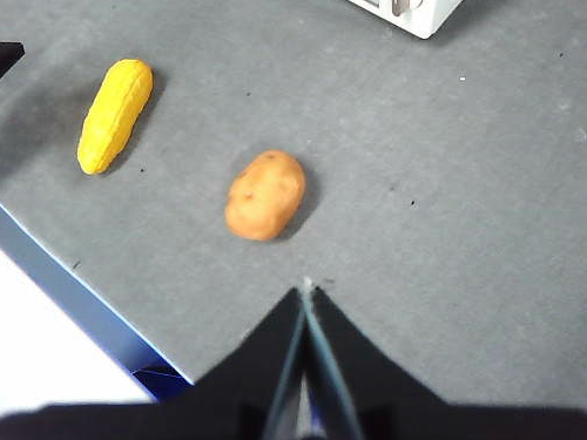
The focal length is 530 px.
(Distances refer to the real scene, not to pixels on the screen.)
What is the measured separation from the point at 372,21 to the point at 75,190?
0.37 m

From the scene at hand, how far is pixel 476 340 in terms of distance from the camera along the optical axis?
0.45 m

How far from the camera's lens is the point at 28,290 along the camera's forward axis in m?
0.51

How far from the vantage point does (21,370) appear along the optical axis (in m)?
0.48

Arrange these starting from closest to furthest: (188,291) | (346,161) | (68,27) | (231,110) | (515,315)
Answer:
(515,315) < (188,291) < (346,161) < (231,110) < (68,27)

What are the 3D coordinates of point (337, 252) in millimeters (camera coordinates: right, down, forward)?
(41, 31, 492)

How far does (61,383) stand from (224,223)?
196 mm

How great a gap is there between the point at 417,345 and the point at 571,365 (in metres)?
0.12

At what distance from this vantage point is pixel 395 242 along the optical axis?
49.0 centimetres

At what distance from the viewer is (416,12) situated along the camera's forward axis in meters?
0.52

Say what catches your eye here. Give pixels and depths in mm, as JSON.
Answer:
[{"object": "brown potato", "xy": [265, 194], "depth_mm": 464}]

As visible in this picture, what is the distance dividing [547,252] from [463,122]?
0.498 feet

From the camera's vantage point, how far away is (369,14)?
0.59 m

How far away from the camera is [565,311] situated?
0.45m

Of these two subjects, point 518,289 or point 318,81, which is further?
point 318,81

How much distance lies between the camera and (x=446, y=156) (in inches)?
20.40

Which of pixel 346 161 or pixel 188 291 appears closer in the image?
pixel 188 291

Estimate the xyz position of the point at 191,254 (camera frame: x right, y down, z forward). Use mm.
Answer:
(-96, 32, 505)
